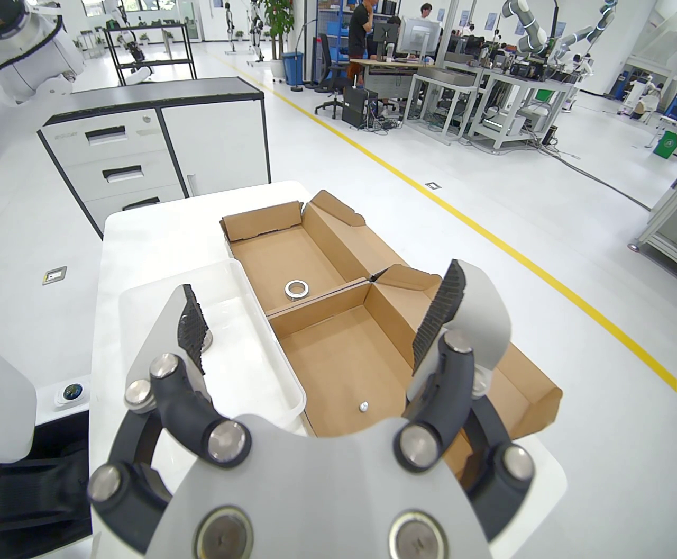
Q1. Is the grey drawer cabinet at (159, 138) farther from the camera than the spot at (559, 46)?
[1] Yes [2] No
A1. 2

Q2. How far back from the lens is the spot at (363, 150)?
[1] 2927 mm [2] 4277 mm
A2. 1

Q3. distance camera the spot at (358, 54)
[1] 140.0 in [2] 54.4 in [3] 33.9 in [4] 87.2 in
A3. 1

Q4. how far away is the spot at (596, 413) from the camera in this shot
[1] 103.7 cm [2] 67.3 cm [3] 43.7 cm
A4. 1

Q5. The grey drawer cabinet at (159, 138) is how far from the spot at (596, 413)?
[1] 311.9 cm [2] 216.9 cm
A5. 2

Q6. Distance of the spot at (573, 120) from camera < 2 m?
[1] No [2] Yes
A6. 1

